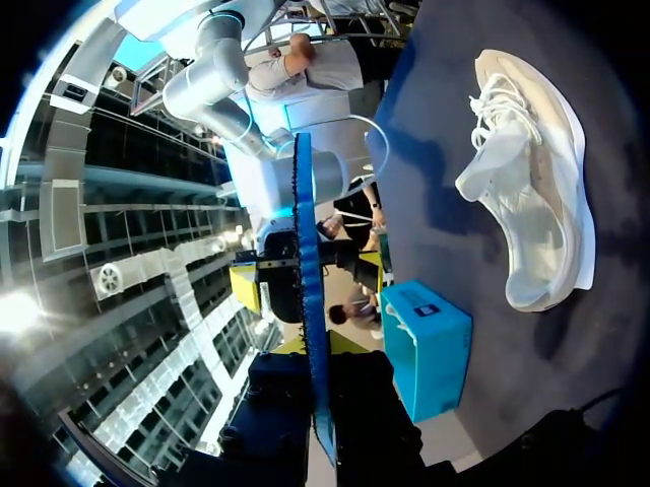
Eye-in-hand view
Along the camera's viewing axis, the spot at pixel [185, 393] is 329 cm out.
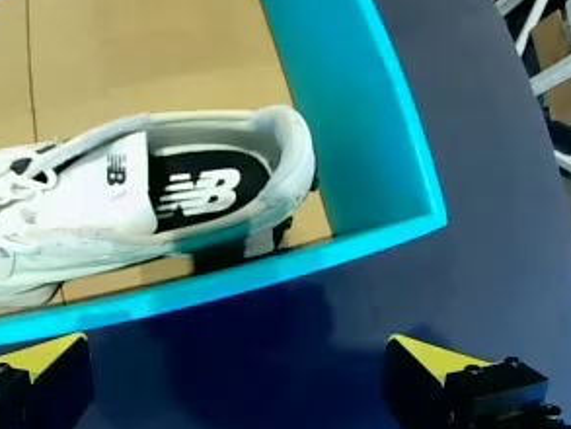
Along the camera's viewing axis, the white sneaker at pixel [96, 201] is 18 cm out.
